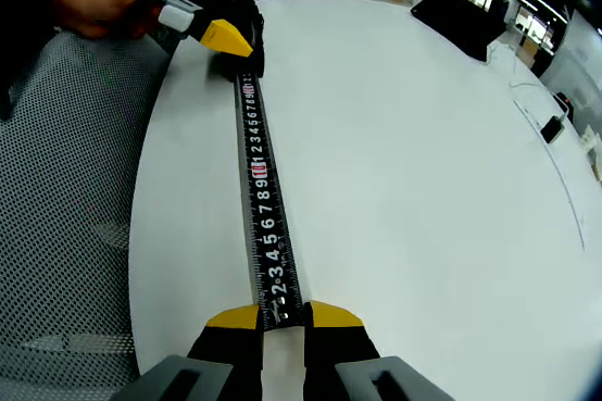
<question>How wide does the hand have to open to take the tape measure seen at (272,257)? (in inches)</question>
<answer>1.0</answer>
